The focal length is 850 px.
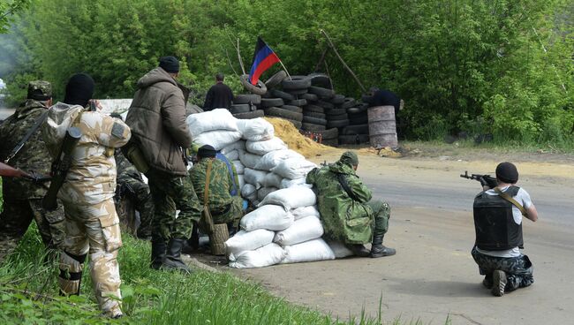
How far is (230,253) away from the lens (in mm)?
9141

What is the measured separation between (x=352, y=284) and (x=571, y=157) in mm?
10646

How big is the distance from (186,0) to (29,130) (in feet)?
103

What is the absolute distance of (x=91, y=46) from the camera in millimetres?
36719

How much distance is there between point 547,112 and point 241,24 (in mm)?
11677

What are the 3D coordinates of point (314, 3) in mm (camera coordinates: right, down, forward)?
(837, -4770, 25562)

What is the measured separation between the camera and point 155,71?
7398 mm

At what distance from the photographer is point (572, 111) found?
834 inches

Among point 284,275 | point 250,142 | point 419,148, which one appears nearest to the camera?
point 284,275

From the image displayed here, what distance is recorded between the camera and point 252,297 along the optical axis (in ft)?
22.5

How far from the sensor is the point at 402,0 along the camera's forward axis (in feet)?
75.4

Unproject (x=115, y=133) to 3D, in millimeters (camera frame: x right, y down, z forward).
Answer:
(-1081, -181, 5348)

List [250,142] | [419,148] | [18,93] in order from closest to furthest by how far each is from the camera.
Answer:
[250,142] < [419,148] < [18,93]

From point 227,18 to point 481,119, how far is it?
17.6 m

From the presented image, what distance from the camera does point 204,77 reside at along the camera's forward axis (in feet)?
108

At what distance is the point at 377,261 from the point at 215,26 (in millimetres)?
28284

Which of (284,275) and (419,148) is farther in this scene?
(419,148)

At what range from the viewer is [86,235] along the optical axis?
546 centimetres

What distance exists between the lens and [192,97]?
22.6 meters

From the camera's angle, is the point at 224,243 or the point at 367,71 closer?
the point at 224,243

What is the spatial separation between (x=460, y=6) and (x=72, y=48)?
20.6 meters

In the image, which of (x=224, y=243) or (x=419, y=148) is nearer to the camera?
(x=224, y=243)

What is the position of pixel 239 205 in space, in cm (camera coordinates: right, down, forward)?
(-56, 51, 1003)
